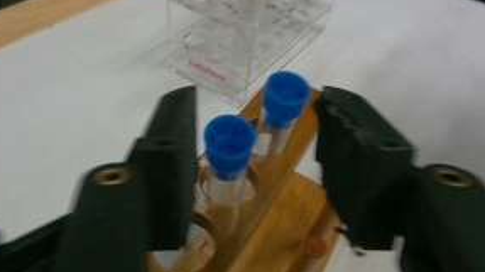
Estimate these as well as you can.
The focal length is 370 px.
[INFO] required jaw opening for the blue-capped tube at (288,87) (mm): 13
